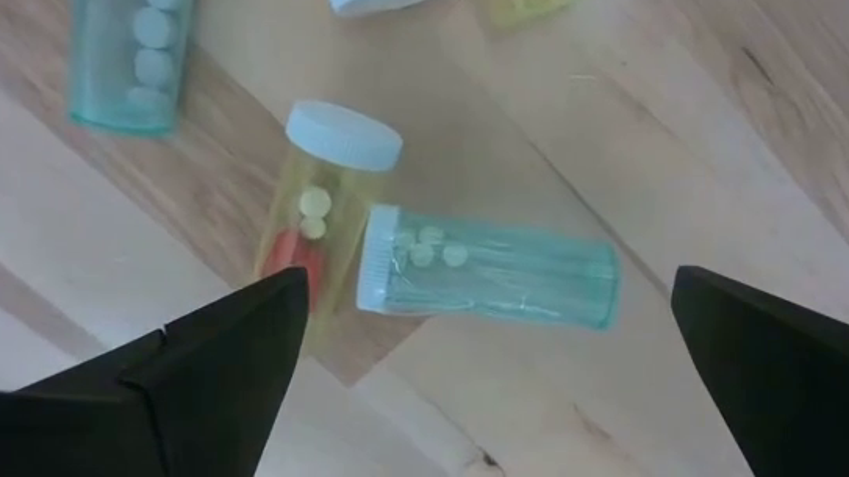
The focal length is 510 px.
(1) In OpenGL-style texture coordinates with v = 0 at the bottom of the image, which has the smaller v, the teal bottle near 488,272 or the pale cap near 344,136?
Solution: The teal bottle
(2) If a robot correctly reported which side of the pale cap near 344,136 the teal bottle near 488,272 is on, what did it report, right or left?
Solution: Right
